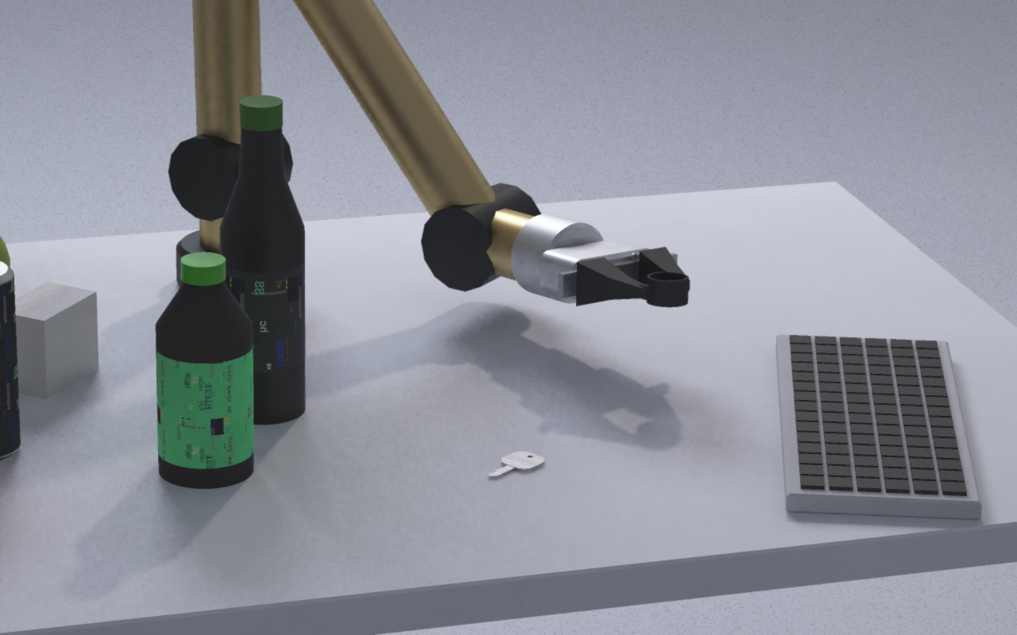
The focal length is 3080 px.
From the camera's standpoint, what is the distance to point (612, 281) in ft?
7.326

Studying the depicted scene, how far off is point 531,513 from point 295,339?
0.237m

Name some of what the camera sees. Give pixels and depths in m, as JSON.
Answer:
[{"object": "keyboard", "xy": [873, 429], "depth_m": 2.162}, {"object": "key", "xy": [518, 463], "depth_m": 2.127}]

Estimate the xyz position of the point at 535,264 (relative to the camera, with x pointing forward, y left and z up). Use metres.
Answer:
(2.303, -0.020, 0.040)

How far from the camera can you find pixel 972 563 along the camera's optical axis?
2.060 m

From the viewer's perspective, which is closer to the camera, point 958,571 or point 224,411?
point 224,411

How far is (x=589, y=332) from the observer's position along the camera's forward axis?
2.375 metres

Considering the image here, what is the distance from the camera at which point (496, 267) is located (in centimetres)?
235.4

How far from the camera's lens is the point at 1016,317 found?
4.330 m

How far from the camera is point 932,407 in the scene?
2.201 meters

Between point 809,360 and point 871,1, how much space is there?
147.09 inches

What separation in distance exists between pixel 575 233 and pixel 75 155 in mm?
2734

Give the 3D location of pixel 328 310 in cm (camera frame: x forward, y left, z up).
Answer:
(240.7, 14.1, 0.5)

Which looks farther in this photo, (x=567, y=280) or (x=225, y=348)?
(x=567, y=280)

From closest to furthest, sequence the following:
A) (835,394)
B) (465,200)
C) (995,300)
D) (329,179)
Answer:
1. (835,394)
2. (465,200)
3. (995,300)
4. (329,179)

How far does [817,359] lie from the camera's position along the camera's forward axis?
7.497ft

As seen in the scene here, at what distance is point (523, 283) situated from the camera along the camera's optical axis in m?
2.326

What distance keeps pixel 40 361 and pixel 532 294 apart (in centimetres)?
43.0
